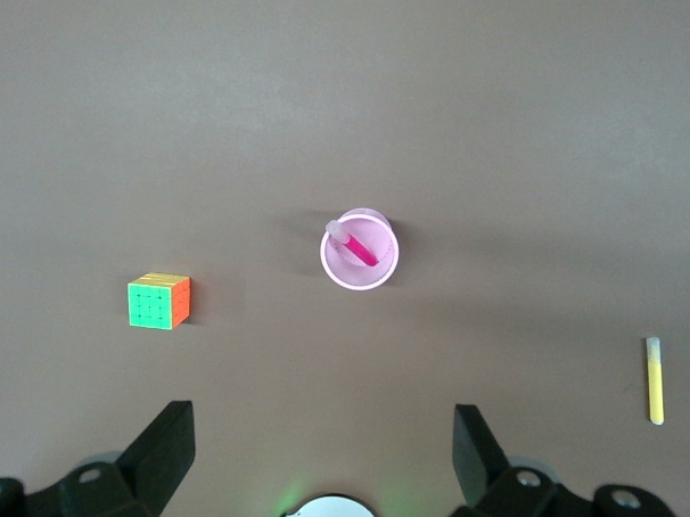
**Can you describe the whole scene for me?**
A plain greyish surface holds a few small, brightly coloured objects spread well apart. There is a puzzle cube on the left, a light pink cup with a pink marker in it near the middle, and a yellow marker on the right. Dark gripper parts show along the bottom edge.

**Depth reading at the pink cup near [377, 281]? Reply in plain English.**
It's 51.6 centimeters away.

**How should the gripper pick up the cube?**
Close the jaws on two opposite side faces and lift it straight up with a steady, moderate grip.

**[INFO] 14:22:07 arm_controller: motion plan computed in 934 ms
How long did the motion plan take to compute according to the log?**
The log says the motion plan was computed in 934 ms.

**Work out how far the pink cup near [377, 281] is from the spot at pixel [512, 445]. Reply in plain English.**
That's roughly 35.7 centimeters.

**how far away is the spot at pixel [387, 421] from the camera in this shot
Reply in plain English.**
Maybe 65.8 centimeters.

